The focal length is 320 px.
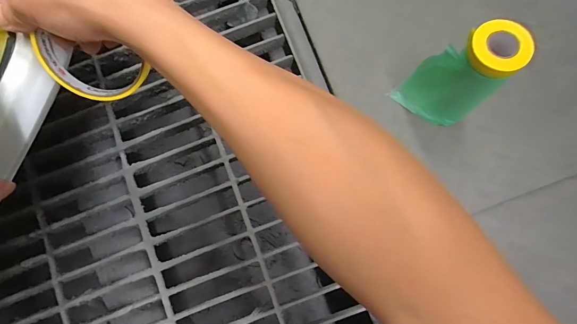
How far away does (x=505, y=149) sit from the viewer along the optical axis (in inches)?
18.41

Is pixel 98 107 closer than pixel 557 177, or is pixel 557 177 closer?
pixel 557 177

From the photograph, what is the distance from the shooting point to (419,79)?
1.422 ft

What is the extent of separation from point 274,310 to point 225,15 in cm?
47.5

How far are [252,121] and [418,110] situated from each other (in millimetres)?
371

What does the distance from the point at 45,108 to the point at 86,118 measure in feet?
0.94

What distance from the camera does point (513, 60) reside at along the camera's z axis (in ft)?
1.08

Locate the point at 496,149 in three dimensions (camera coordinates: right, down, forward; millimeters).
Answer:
(302, -18, 464)

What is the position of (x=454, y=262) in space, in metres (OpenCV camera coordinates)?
(0.079, 0.048, 0.152)

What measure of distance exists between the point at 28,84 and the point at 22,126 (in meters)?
0.04

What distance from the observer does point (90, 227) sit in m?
0.53

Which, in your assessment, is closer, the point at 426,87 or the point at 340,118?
the point at 340,118

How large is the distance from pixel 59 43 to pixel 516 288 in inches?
14.71

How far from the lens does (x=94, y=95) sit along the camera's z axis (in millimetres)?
285

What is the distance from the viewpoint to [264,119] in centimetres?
17.2

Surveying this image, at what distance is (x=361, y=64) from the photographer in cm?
49.8

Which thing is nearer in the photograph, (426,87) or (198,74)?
(198,74)

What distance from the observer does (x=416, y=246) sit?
0.493 feet

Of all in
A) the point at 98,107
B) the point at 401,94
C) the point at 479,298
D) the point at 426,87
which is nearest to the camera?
the point at 479,298

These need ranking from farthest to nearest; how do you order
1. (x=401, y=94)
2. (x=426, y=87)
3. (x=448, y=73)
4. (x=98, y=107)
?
(x=98, y=107), (x=401, y=94), (x=426, y=87), (x=448, y=73)

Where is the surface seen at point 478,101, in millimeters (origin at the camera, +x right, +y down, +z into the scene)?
(239, -76, 401)

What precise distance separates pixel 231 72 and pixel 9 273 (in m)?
0.55

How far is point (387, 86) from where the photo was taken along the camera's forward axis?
487 mm
